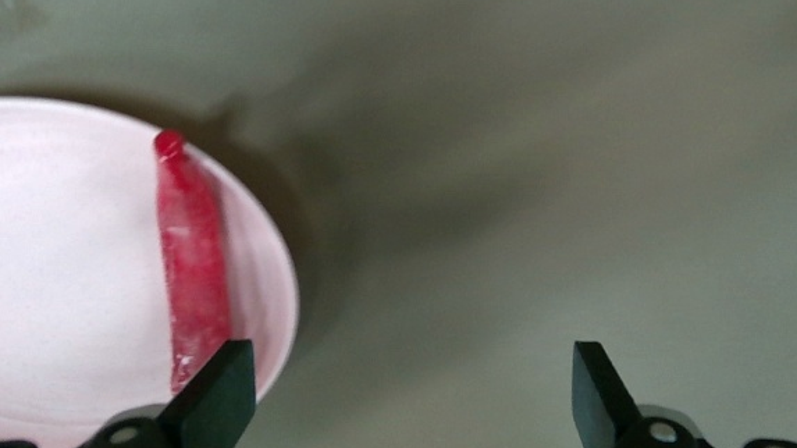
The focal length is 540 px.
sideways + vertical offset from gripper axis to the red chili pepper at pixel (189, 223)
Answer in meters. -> Move the gripper 0.102m left and 0.024m up.
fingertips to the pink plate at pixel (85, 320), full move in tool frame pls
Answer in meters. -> Go 0.164m left, 0.028m down and 0.089m forward.
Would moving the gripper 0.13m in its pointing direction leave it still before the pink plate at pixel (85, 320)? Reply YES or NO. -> NO
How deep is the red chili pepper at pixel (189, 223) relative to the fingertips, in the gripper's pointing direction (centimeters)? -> Approximately 7.0cm.
